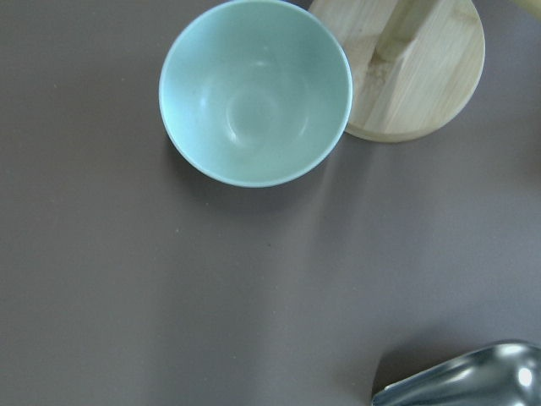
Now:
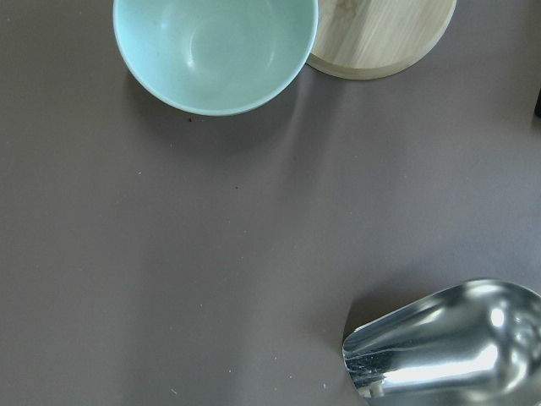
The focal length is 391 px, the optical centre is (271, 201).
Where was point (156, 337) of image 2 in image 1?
[193, 388]
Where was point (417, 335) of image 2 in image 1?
[445, 392]
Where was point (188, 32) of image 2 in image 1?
[225, 99]
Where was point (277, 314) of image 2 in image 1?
[309, 367]
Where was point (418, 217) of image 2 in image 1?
[446, 275]
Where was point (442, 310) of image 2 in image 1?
[471, 369]
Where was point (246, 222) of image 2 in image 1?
[279, 277]
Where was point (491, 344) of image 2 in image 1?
[518, 401]
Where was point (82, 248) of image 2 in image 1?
[123, 301]
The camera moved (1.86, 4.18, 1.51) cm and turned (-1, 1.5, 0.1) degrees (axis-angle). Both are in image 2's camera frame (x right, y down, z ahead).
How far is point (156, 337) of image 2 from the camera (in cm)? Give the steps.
In image 1: (193, 388)
Lens distortion: small
With the camera's turn undone = (193, 388) rotated by (1, -1.5, -0.1) degrees = (183, 381)
Disparity in y = 381 − 337 = 44 px
Pixels from centre = 381 − 201 = 180 px
Depth = (focal length × move down − pixels from centre × move ahead) / disparity = (391 × 4.18 − 180 × 1.51) / 44 = (1634.38 − 271.8) / 44 = 1362.58 / 44 = 31.0 cm
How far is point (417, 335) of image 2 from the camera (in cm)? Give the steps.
In image 1: (445, 392)
Lens distortion: small
With the camera's turn undone = (445, 392) rotated by (1, -1.5, -0.1) degrees = (432, 381)
Disparity in y = 381 − 335 = 46 px
Pixels from centre = 381 − 201 = 180 px
Depth = (focal length × move down − pixels from centre × move ahead) / disparity = (391 × 4.18 − 180 × 1.51) / 46 = (1634.38 − 271.8) / 46 = 1362.58 / 46 = 29.6 cm
